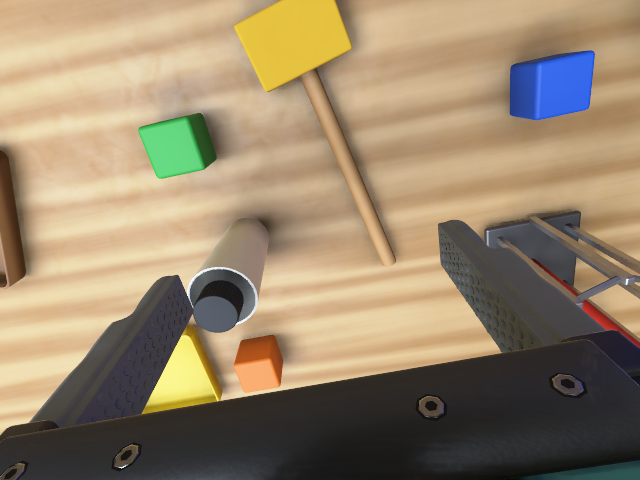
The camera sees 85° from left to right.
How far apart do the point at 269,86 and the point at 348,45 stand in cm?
8.0

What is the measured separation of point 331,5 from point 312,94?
0.243ft

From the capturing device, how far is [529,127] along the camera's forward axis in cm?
37.5

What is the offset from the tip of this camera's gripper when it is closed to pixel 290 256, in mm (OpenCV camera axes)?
(-32, 8, 280)

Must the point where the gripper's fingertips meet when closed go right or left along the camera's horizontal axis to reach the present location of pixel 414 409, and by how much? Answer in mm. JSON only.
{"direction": "right", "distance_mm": 19}

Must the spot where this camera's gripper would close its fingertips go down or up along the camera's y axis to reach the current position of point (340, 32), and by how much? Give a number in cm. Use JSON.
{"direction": "up", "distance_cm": 19.7}

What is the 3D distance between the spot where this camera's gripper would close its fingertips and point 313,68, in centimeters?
24.2

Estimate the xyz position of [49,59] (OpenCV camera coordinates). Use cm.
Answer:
(-26.2, -17.5, 34.1)

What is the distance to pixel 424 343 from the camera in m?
0.49

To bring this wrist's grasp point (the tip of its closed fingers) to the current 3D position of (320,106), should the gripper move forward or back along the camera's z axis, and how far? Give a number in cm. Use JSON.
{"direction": "forward", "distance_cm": 19.4}

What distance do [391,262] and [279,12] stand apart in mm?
278

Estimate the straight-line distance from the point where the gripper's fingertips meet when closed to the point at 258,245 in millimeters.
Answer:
216

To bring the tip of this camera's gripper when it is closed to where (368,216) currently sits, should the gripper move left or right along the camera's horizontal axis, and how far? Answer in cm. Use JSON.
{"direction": "right", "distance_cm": 5.9}

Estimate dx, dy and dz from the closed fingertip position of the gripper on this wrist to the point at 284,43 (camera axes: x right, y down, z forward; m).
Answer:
(-0.027, -0.187, 0.160)

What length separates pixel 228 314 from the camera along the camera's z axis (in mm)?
280

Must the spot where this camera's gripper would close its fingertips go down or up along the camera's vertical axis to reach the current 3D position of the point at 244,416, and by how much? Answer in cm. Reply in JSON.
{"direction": "down", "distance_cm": 1.8}

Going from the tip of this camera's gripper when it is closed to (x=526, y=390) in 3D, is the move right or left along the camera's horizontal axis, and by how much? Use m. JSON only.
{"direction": "right", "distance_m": 0.036}

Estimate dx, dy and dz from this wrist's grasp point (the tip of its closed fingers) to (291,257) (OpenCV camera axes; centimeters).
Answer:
(-3.1, 0.9, 28.1)

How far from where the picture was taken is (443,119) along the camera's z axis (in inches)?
14.56

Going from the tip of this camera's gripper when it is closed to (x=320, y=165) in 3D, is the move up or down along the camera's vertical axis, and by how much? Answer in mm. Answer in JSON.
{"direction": "up", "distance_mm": 94}
